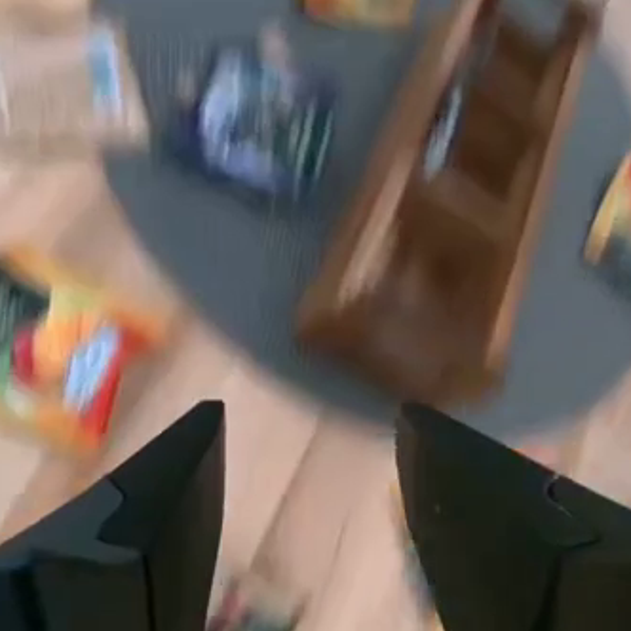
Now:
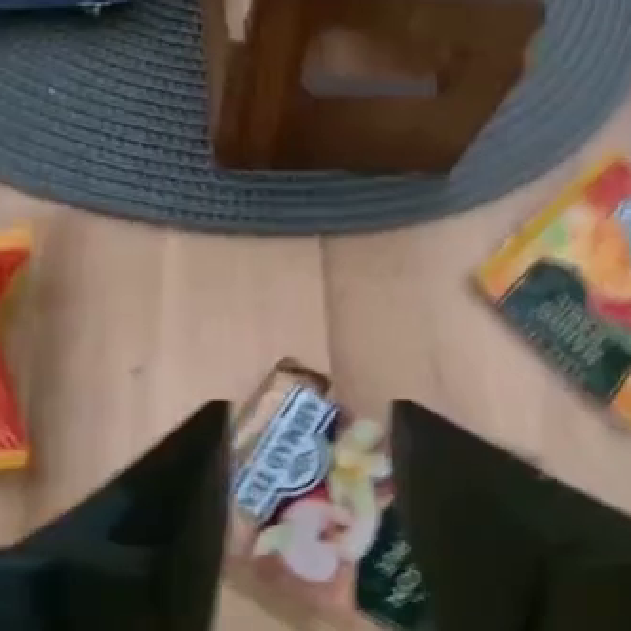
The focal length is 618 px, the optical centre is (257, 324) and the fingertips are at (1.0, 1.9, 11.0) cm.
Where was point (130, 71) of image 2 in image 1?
[271, 248]
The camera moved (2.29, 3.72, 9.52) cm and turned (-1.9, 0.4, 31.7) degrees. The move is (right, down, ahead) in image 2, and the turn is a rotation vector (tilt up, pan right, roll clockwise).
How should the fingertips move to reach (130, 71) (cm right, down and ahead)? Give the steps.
Match in image 1: (271, 248)
Lens distortion: small
Without the rotation = (271, 248) rotated by (1.9, -0.4, -31.7) degrees = (219, 233)
Disparity in y = 233 - 71 = 162 px
Pixels from centre = 233 - 324 = -91 px
Depth = (focal length * move down - pixels from centre * move ahead) / disparity = (618 * 3.72 - (-91) * 9.52) / 162 = (2298.96 - (-866.32)) / 162 = 3165.28 / 162 = 19.5 cm
Right of the camera = (x - centre x) * depth / focal length = (130 - 257) * 19.5 / 618 = -4.0 cm
Down from the camera = (y - centre y) * depth / focal length = (71 - 324) * 19.5 / 618 = -8.0 cm
From the fingertips = (right, down, depth) - fingertips = (-4.0, -8.0, 19.5) - (1.0, 1.9, 11.0) = (-5.0, -9.9, 8.5) cm
Between the fingers? no
